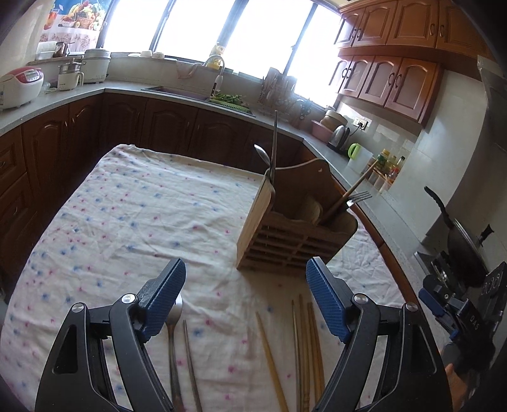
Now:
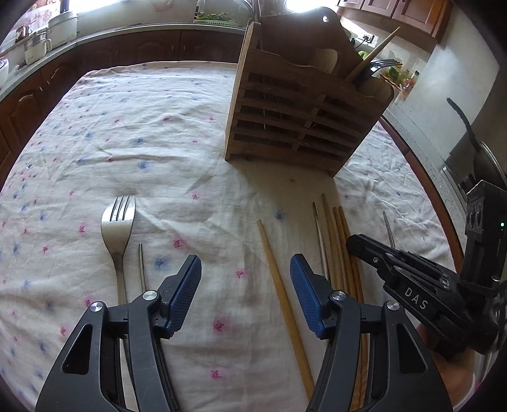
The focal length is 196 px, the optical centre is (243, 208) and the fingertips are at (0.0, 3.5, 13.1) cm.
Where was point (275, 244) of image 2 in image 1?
[266, 327]
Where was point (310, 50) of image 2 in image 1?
[304, 192]
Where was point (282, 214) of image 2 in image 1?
[271, 308]
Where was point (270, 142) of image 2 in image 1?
[268, 261]
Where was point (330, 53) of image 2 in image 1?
[316, 206]
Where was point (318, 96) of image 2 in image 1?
[303, 237]
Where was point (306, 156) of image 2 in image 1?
[291, 269]
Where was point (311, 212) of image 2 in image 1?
[290, 307]
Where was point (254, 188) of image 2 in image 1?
[255, 291]
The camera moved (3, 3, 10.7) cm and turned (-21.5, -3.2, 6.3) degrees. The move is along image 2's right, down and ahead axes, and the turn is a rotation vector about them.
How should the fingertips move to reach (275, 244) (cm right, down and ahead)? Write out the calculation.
In image 1: (266, 327)
Lens distortion: too large to triangulate
Estimated depth ≈ 15.8 cm
Right of the camera = (x − centre x) × depth ÷ focal length = (275 − 243) × 15.8 ÷ 196 = 2.6 cm
Down from the camera = (y − centre y) × depth ÷ focal length = (244 − 208) × 15.8 ÷ 196 = 2.9 cm
Offset = (right, down, depth) − fingertips = (2.6, 2.9, 15.8) − (0.0, 3.5, 13.1) = (2.6, -0.6, 2.7) cm
Would the fingertips close on that exact spot? no
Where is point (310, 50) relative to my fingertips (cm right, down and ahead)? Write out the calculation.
In image 1: (304, 192)
Lens distortion: too large to triangulate
Estimated depth ≈ 14.2 cm
Right of the camera ≈ 6.7 cm
Down from the camera ≈ -16.0 cm
Offset = (right, down, depth) − fingertips = (6.7, -16.0, 14.2) − (0.0, 3.5, 13.1) = (6.7, -19.5, 1.1) cm
Would the fingertips close on that exact spot? no
